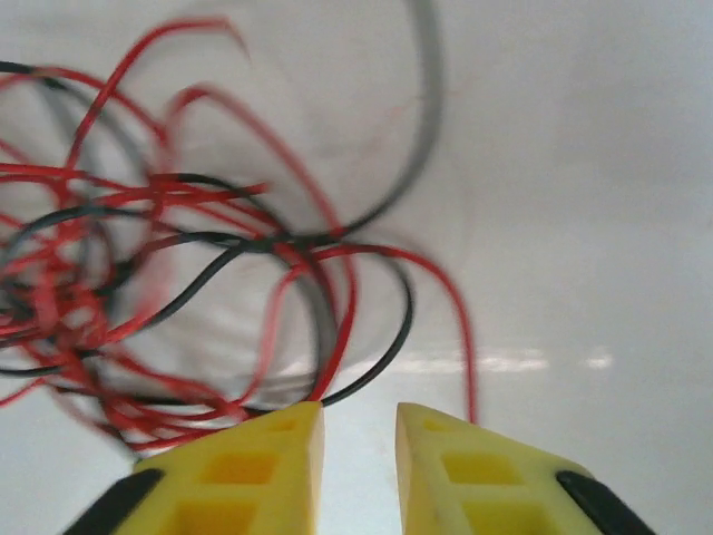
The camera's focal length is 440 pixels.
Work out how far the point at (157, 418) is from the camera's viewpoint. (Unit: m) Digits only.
0.190
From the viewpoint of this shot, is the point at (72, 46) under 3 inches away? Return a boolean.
False
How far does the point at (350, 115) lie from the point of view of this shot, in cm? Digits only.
14.4
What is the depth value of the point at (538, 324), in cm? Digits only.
14.9
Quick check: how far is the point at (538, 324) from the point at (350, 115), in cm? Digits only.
9.5
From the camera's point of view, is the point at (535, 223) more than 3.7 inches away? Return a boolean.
True
